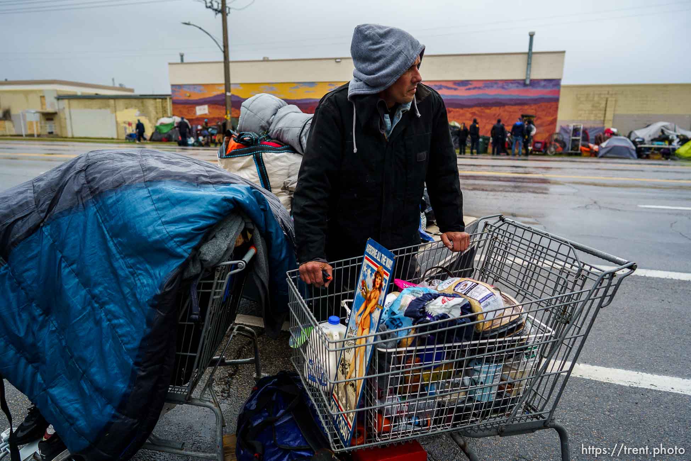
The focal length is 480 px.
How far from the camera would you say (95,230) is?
75.0 inches

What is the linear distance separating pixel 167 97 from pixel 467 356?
130 ft

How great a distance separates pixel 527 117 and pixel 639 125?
23.1ft

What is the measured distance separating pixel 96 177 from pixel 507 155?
25.1 meters

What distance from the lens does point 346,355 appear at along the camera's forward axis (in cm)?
191

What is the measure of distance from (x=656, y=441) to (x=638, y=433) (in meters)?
0.09

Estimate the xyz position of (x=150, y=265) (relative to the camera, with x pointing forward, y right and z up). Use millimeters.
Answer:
(1838, -754, -135)

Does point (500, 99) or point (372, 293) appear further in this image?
point (500, 99)

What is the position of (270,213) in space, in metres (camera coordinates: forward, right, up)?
(2.15, -0.34, 0.08)

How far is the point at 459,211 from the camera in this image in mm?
2693

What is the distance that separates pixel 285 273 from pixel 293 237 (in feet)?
0.76

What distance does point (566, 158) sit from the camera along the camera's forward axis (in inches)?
911

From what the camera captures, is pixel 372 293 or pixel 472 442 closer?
pixel 372 293

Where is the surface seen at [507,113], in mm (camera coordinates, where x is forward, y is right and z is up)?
(30219, 10321, 7439)

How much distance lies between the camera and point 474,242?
2656 millimetres

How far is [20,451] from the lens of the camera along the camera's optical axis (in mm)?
2182

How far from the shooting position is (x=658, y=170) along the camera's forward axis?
17125 mm

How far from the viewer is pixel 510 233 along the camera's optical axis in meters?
2.55

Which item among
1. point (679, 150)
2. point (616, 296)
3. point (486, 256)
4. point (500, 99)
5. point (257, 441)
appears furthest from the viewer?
point (500, 99)

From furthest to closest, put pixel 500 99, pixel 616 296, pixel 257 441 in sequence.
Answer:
pixel 500 99 > pixel 616 296 > pixel 257 441

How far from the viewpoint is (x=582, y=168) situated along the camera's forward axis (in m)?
17.6

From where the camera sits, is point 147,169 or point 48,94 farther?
point 48,94

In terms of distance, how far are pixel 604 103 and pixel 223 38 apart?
2310cm
